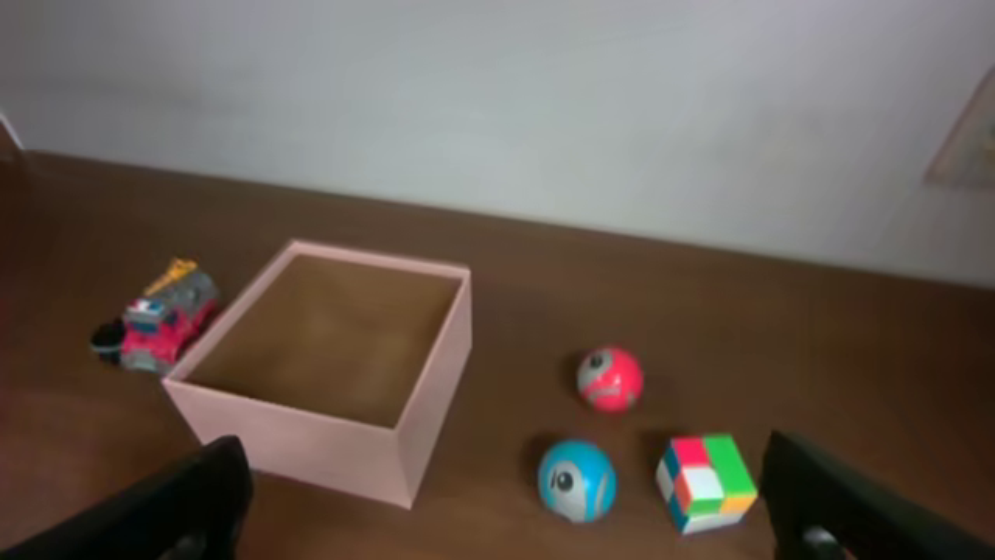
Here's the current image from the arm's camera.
Ignoring left and right, is the colour cube at 703,475 up or down from the ball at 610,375 in the picture?
Answer:
down
Camera stays still; the colour cube at 703,475 moves. Right or left to be horizontally centred?
Answer:
left
In the image, to move the blue toy to the ball, is the direction down or up?
Answer:
up
The blue toy to the right of the gripper? Return a boolean.
Answer:
true
Looking at this shot, are the fingertips on the left side of the ball? Return a boolean.
Answer:
true
